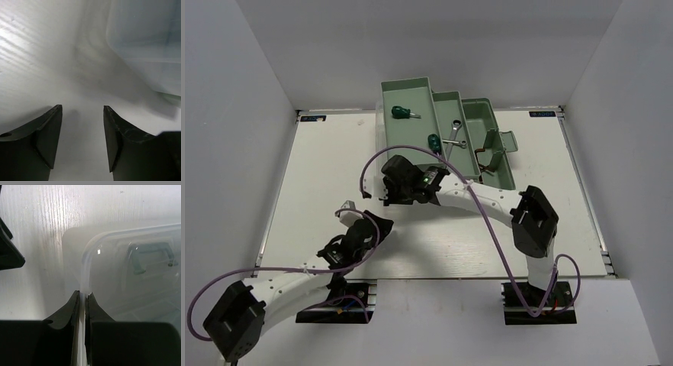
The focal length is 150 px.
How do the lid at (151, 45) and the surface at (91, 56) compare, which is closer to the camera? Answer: The lid at (151, 45).
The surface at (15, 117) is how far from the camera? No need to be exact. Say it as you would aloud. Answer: Thirteen centimetres.
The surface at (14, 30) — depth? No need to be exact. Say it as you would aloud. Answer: Twelve centimetres.
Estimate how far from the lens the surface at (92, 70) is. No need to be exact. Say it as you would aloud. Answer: Nineteen centimetres.
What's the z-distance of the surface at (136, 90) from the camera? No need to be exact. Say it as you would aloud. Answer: Twenty-seven centimetres.
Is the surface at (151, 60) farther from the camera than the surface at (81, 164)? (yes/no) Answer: No.
